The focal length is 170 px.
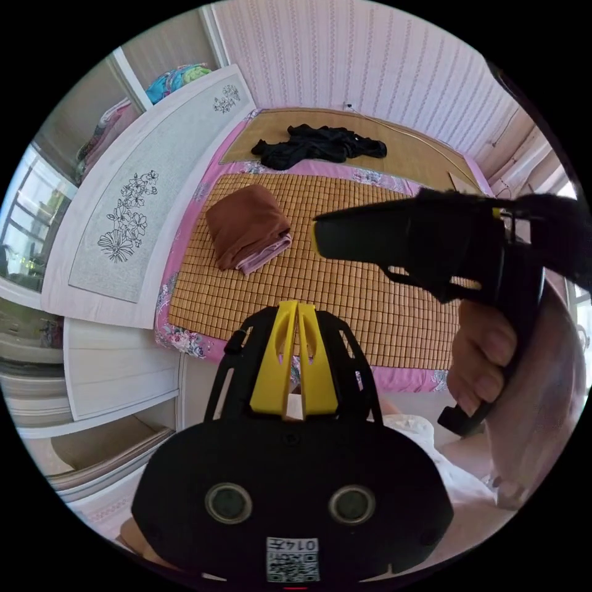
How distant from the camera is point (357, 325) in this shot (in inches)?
27.37

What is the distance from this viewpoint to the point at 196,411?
117.8cm

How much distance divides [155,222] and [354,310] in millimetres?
1052

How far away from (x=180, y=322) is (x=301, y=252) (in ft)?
2.201

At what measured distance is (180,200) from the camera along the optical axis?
759mm

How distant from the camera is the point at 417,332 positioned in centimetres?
68.0

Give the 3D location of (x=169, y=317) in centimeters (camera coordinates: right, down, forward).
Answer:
(-65.5, 7.8, 73.8)

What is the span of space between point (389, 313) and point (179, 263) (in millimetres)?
1064

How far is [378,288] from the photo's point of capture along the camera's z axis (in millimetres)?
718

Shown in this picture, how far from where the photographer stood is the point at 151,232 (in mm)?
635

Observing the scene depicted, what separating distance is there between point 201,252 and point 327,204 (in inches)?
27.07

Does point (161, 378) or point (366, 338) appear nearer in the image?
point (366, 338)

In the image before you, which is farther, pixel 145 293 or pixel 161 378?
pixel 161 378

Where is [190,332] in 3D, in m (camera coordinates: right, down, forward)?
(-0.513, 0.143, 0.725)

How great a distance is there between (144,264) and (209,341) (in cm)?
51.1

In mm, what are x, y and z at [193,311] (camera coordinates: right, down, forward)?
(-501, 44, 736)

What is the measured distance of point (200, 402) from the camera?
1.189 meters

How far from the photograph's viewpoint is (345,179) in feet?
2.742

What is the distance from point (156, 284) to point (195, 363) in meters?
0.795

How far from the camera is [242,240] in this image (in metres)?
0.652
